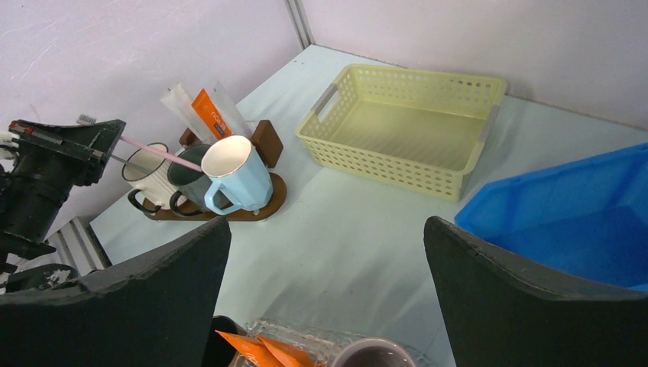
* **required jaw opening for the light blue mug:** 8.6 centimetres
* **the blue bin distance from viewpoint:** 42.1 centimetres
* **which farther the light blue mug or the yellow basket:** the yellow basket
